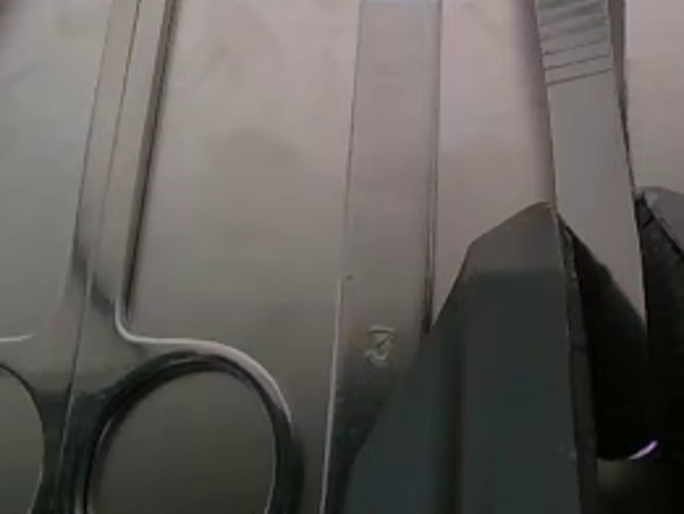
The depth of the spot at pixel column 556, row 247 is 9 centimetres.
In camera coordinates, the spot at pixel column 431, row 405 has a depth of 7 centimetres.
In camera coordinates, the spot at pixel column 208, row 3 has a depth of 12 centimetres.
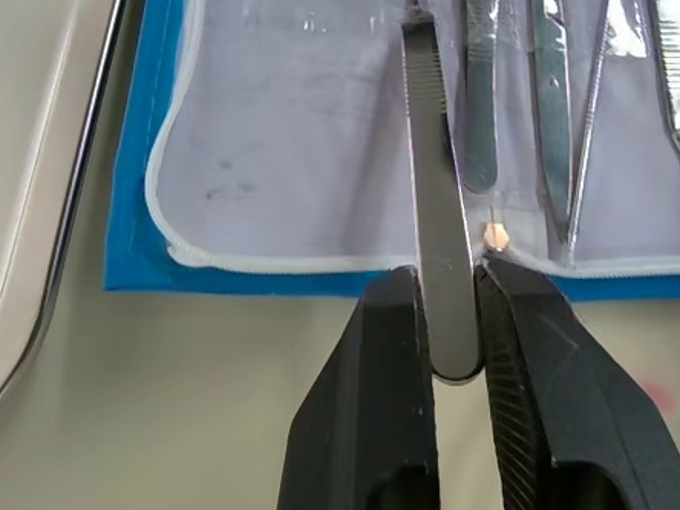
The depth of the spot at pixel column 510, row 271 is 9 centimetres.
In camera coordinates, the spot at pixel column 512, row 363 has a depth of 7 centimetres.
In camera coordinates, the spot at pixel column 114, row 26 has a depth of 16 centimetres.
